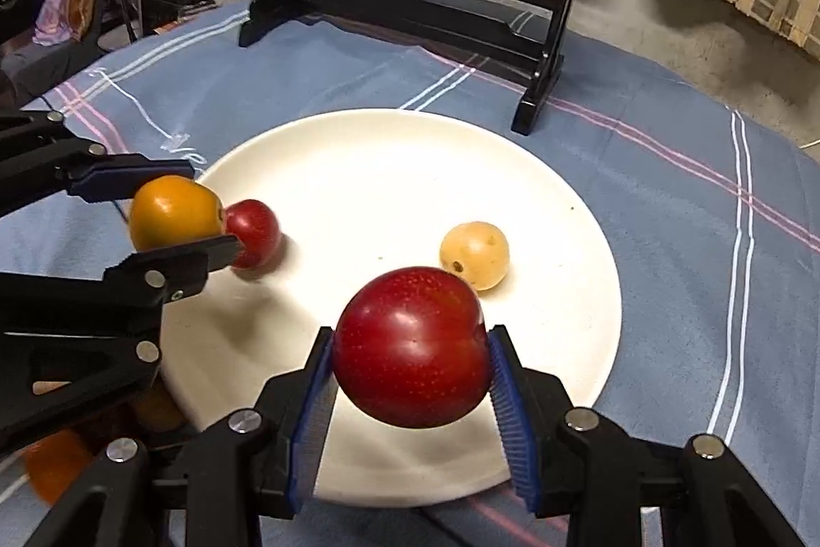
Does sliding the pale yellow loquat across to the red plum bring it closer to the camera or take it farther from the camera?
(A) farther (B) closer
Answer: (B)
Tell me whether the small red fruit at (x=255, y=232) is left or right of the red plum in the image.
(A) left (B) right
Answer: (A)
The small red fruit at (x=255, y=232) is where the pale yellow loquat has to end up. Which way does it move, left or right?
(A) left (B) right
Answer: (A)
